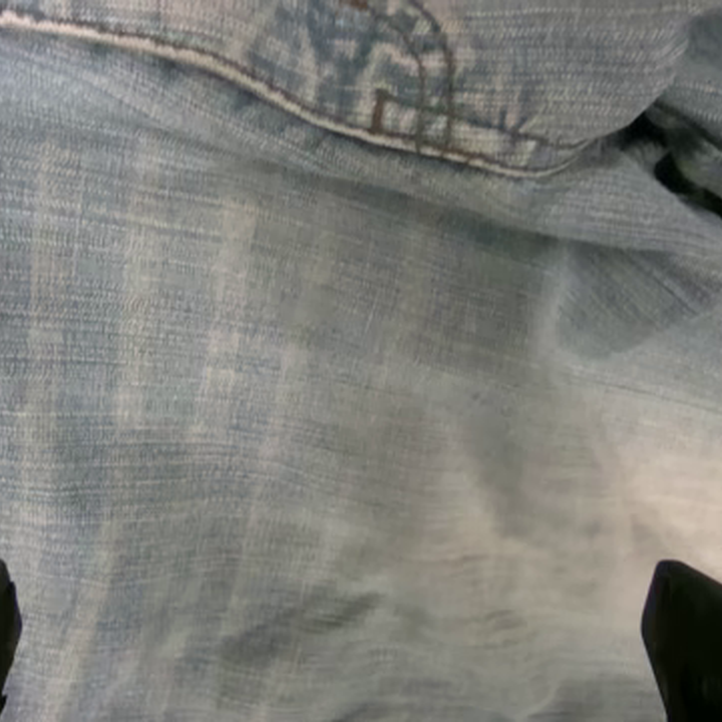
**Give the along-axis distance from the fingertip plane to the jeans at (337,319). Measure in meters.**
About 0.098 meters

